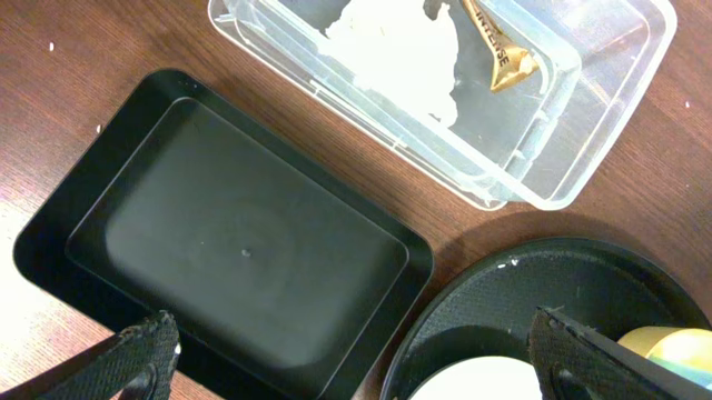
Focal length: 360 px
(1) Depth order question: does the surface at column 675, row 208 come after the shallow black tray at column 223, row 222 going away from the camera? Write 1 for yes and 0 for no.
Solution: 1
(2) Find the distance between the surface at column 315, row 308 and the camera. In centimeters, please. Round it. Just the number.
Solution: 32
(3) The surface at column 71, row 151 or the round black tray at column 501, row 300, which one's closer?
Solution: surface at column 71, row 151
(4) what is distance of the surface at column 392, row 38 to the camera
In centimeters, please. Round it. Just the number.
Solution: 31
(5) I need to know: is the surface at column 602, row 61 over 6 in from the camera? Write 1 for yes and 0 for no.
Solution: 1
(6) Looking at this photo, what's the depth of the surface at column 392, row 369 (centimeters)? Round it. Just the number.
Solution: 31
